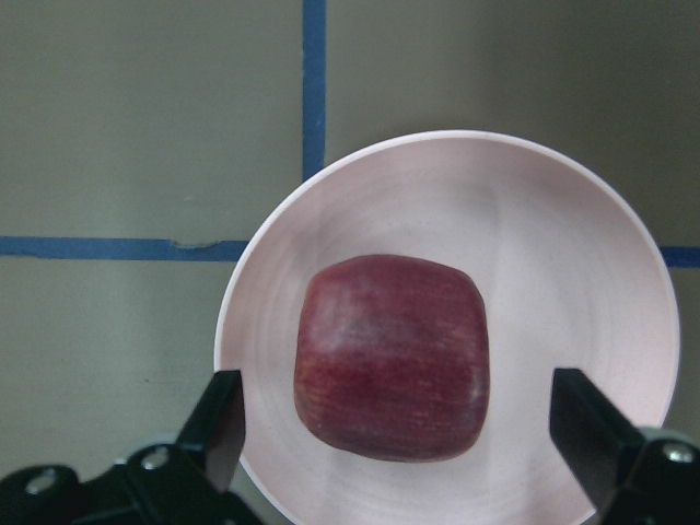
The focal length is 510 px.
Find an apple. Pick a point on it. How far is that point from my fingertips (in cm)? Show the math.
Where the fingertips would meet: at (395, 385), depth ≈ 15.9 cm
Apple: at (392, 365), depth ≈ 16.1 cm
Forward = object depth - fingertip depth = 16.1 - 15.9 = 0.2 cm
Right of the fingertips ≈ -0.1 cm
Down from the fingertips ≈ -0.6 cm
Distance = √(forward² + right² + down²) = √(0.2² + (-0.1)² + (-0.6)²) = 0.6 cm
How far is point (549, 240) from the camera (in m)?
0.227
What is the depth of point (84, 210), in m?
0.228
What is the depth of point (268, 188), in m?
0.228
